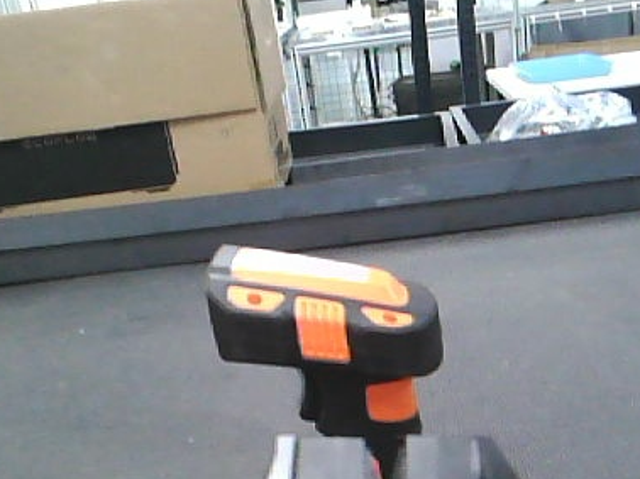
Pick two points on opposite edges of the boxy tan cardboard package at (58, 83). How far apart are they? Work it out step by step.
True size ≈ 22.0 cm
Endpoints: (49, 11), (75, 209)
Size in pixels = √((75 − 49)² + (209 − 11)²) = 200 px
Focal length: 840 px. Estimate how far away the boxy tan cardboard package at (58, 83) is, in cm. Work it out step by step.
Depth = focal length × true size / size in pixels = 840 × 22.0 / 200 = 92.4 cm
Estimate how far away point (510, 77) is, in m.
2.353
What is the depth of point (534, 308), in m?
0.734
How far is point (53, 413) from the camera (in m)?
0.657
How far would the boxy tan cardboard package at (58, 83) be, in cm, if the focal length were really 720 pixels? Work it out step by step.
Depth = focal length × true size / size in pixels = 720 × 22.0 / 200 = 79.2 cm
